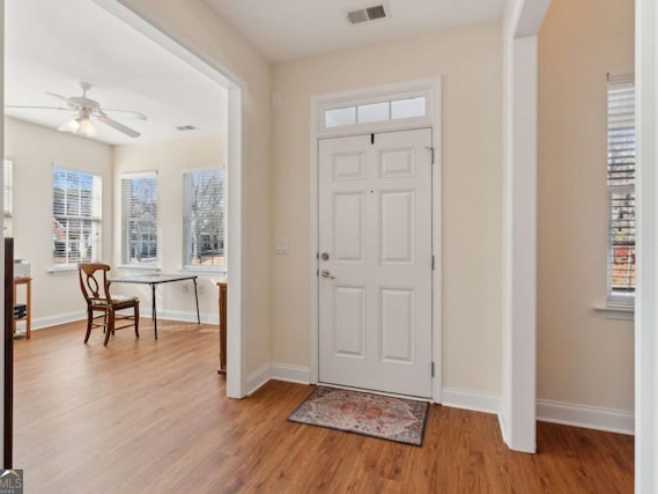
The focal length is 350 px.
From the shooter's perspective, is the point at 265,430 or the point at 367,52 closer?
the point at 265,430

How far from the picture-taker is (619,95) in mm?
2381

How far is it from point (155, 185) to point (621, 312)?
5974 millimetres

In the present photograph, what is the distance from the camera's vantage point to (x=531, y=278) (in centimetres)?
209

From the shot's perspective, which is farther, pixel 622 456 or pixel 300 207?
pixel 300 207

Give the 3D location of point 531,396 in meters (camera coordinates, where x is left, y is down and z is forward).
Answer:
(-1.19, 0.88, 2.09)

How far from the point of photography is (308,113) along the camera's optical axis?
10.1 feet

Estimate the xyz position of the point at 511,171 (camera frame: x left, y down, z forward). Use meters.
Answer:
(-1.10, -0.45, 2.13)

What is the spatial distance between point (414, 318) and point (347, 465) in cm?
123

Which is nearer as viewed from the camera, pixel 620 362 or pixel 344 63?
pixel 620 362

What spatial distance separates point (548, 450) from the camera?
2.12 m

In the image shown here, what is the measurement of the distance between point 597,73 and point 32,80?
16.2 feet

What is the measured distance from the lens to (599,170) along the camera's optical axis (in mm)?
2384

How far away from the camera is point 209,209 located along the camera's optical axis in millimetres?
5424

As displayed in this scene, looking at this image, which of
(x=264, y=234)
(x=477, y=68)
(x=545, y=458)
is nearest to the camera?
(x=545, y=458)

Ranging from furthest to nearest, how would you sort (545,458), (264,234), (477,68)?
(264,234) > (477,68) > (545,458)

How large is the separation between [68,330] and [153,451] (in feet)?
12.4

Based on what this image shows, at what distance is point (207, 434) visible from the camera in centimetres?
223

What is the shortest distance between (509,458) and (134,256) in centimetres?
588

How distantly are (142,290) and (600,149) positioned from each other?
19.8ft

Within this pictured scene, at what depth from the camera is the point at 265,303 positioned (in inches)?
124

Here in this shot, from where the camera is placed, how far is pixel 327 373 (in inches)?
120

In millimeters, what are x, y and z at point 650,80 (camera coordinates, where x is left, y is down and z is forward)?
(-579, -301, 646)
